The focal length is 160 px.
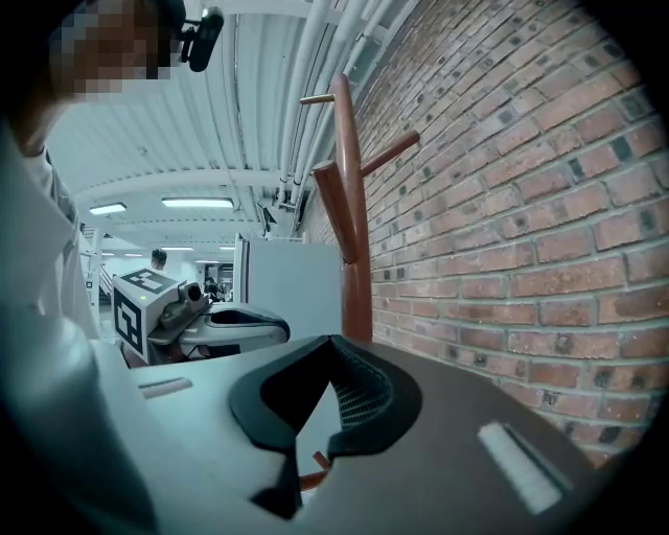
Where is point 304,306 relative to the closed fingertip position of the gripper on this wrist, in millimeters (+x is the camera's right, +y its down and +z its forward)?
(-127, 147, 576)

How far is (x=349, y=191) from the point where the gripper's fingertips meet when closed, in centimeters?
14.2

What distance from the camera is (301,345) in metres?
0.091

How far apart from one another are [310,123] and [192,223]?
4.235 metres

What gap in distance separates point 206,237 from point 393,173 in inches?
195.27

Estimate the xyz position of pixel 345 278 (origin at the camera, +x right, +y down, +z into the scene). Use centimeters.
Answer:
(1.0, 1.5, 14.8)

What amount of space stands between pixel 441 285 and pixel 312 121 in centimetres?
134.2

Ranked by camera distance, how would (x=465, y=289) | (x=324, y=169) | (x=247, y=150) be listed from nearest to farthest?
1. (x=324, y=169)
2. (x=465, y=289)
3. (x=247, y=150)

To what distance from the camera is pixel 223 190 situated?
7.560ft

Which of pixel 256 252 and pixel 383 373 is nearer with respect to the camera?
pixel 383 373

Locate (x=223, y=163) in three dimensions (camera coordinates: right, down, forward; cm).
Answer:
(-152.8, -135.7, 167.4)

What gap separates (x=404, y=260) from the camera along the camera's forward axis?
517 mm

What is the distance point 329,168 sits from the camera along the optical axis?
0.271 feet

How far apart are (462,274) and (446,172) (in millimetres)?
274

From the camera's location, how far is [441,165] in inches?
13.81

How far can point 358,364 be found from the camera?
7.7cm

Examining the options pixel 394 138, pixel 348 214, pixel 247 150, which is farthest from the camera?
pixel 247 150

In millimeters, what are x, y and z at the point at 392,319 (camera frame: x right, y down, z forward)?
(223, 220, 564)

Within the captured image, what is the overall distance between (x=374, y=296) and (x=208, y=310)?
637mm

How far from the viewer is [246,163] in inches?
70.72

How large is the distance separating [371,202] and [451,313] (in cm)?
57.1

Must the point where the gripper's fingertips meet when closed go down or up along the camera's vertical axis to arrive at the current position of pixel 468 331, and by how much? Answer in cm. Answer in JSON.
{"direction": "down", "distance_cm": 11.3}

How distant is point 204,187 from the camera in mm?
2125

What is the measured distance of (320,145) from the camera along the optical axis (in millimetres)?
1212

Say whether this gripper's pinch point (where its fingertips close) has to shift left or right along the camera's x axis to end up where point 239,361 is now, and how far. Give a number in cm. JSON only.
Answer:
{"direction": "left", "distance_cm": 3.9}

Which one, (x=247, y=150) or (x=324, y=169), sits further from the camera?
(x=247, y=150)

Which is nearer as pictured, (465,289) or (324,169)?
(324,169)
